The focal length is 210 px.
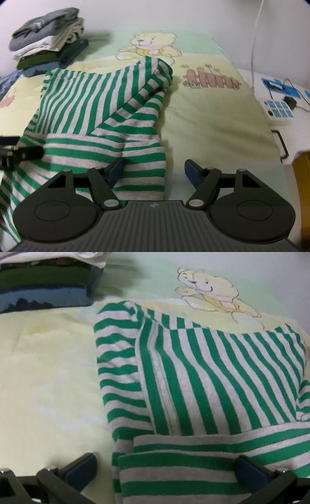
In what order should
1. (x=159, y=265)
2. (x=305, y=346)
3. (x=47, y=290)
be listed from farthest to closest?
(x=159, y=265) > (x=305, y=346) > (x=47, y=290)

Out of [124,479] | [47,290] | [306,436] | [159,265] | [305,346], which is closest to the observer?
[124,479]

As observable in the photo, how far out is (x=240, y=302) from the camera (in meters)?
0.416

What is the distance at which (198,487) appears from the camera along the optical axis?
11.9 centimetres

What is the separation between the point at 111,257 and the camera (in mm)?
463

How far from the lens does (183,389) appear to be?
0.561 ft

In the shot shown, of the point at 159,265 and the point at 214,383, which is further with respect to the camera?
the point at 159,265

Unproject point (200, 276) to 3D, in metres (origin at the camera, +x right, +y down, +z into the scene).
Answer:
(0.105, -0.251, 0.477)

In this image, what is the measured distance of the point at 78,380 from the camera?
0.652 feet

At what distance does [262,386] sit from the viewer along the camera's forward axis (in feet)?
0.598

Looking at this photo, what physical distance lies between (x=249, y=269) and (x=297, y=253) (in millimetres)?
193

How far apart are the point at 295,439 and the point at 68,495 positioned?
16.5 cm

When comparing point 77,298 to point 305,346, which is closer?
point 77,298

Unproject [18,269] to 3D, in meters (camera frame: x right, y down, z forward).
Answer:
(-0.185, -0.154, 0.220)

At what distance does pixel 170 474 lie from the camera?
0.123 m

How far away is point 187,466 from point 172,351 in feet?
0.379

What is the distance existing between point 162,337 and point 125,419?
0.099m

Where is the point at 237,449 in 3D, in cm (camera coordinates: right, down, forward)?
(5.8, 4.9, 13.6)

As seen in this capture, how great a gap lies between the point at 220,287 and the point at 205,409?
0.391 metres

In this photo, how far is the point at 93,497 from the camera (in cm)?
12.5

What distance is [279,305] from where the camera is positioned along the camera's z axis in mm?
475

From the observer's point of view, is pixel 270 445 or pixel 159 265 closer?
pixel 270 445

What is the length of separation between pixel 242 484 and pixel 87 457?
0.337ft
